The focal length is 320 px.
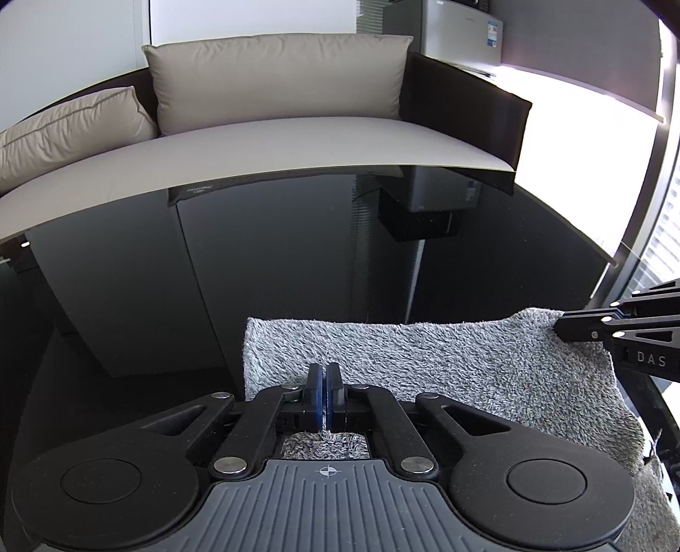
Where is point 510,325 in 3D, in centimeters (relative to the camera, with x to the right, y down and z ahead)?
(13.2, 1.9, 20.4)

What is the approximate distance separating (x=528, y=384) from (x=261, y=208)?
0.309 meters

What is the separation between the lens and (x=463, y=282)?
0.814 feet

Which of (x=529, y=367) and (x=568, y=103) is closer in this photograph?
(x=529, y=367)

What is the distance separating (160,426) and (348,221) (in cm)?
27.9

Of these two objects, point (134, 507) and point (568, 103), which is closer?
point (134, 507)

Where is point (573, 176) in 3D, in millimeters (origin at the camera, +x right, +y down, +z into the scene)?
(1069, -529, 996)

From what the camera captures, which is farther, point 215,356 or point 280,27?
point 280,27

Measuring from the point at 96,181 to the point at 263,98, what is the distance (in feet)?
2.101

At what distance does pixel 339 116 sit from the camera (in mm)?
1010

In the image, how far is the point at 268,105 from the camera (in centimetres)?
94.8

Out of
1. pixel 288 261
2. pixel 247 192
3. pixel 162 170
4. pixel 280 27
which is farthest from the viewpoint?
pixel 280 27

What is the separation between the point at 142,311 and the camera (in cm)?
22.1

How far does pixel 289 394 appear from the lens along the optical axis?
0.105 meters

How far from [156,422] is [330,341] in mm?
133

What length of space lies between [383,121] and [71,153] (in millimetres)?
1112

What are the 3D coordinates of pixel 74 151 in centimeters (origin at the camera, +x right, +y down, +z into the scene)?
(-88.9, -51.6, 76.1)

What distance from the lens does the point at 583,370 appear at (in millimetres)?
168

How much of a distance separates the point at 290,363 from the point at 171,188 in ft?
1.201

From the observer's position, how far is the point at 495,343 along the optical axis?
0.628 ft

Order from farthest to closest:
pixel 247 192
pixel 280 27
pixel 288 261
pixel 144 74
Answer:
pixel 280 27
pixel 144 74
pixel 247 192
pixel 288 261

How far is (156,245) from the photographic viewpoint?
29.2 cm

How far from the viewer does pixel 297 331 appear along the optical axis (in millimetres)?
203
